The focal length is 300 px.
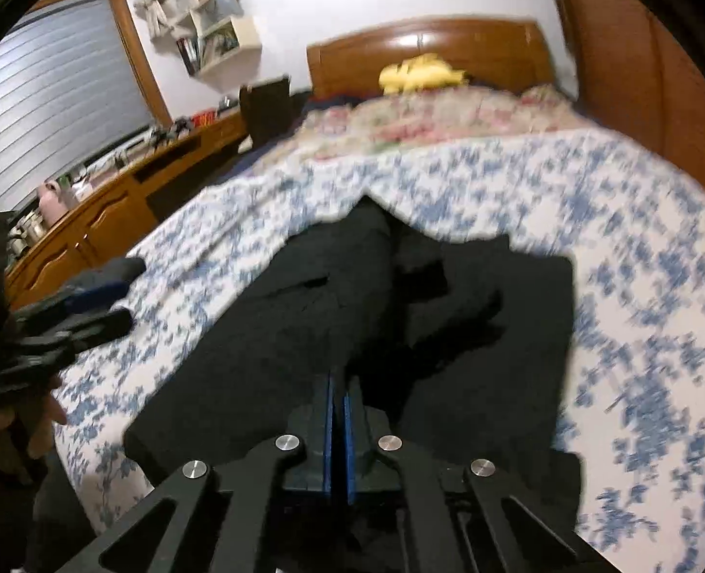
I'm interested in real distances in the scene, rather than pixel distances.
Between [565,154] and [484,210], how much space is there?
0.311 metres

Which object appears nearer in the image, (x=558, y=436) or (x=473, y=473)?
(x=473, y=473)

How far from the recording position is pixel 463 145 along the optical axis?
0.590 metres

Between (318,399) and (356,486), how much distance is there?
0.136 feet

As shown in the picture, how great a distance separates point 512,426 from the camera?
0.148 m

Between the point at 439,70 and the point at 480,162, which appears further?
the point at 439,70

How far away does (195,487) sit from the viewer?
0.056m

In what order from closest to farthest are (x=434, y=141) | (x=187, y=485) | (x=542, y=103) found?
1. (x=187, y=485)
2. (x=434, y=141)
3. (x=542, y=103)

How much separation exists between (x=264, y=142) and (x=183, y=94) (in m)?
1.098

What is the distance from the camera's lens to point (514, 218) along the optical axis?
13.74 inches

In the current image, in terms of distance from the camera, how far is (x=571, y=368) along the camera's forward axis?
179 millimetres

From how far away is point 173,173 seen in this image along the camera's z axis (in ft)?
4.019

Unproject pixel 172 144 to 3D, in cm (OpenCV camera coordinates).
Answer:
(-88.9, -73.9, 119.2)

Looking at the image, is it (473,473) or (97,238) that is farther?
(97,238)

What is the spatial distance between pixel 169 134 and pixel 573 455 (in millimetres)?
1994

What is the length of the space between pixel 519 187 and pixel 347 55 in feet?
5.422

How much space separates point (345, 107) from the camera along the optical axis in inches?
56.92

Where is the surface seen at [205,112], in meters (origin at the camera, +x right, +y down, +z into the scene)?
(-0.934, -1.161, 1.546)

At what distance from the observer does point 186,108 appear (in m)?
1.612

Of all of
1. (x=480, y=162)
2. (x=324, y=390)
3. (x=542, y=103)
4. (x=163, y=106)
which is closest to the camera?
(x=324, y=390)

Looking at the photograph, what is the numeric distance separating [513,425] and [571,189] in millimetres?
416

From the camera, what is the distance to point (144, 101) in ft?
4.339

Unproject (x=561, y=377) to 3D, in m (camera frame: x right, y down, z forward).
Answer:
(0.146, 0.059, 0.163)
